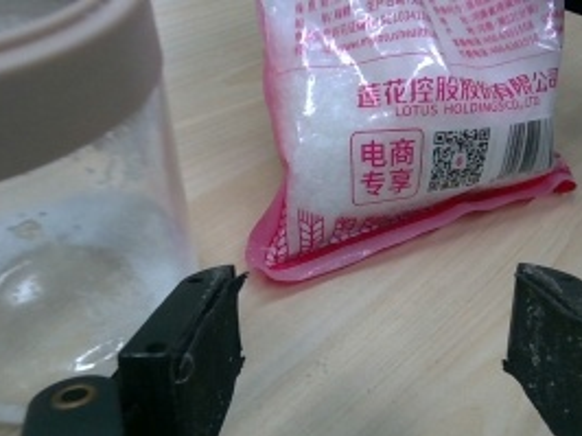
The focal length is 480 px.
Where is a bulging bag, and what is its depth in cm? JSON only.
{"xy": [412, 82], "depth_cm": 16.0}
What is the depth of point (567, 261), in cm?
17.9
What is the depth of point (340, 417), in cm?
12.7
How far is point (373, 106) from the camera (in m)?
0.16
